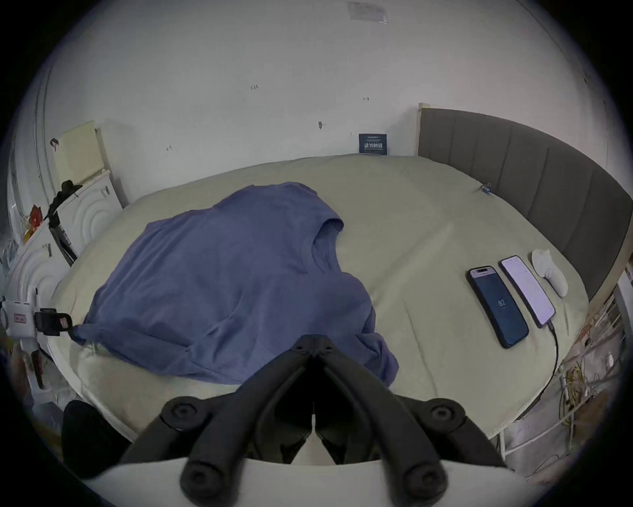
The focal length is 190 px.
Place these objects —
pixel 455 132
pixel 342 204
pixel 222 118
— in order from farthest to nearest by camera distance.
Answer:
pixel 222 118 → pixel 455 132 → pixel 342 204

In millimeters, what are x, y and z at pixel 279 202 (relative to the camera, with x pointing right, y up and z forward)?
(-82, 113, 395)

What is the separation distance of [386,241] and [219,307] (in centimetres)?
29.5

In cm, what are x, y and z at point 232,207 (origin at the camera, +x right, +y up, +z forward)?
(-20.1, 11.1, 40.9)

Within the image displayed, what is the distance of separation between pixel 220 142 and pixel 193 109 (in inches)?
11.71

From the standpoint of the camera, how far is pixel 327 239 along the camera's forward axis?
0.329 m

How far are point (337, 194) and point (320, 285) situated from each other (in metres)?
0.340

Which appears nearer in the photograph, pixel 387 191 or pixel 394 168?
pixel 387 191

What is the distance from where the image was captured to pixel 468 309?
0.675 ft

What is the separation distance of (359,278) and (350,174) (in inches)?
19.41

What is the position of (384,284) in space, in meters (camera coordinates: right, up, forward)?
(0.098, -0.044, 0.259)

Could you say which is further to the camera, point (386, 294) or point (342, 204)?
point (342, 204)

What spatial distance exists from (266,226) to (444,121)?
94.6 cm

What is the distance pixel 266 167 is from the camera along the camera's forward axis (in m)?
0.871

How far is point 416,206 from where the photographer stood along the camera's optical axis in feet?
1.362

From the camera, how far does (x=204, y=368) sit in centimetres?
15.5

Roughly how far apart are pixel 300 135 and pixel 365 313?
1048 millimetres

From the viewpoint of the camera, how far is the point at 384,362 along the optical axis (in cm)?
15.4

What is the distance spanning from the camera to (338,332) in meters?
0.181

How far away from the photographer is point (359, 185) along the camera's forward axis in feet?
1.786

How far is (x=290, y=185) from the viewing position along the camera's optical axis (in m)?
0.432

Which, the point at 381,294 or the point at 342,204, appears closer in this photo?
the point at 381,294

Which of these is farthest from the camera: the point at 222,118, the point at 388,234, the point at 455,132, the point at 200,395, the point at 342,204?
the point at 222,118
